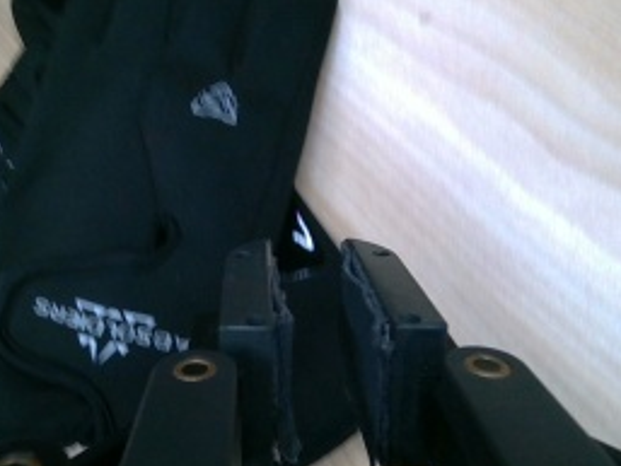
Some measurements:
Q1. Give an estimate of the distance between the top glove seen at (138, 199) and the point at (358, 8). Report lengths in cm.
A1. Estimated: 11.0 centimetres.

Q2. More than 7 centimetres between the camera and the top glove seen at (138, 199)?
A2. yes

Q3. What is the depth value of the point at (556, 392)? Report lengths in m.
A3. About 0.167 metres.

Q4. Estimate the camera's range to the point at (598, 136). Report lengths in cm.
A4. Roughly 18.5 centimetres.

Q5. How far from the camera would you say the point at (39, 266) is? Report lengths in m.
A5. Maybe 0.155 metres.

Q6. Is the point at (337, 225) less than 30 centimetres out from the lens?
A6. yes

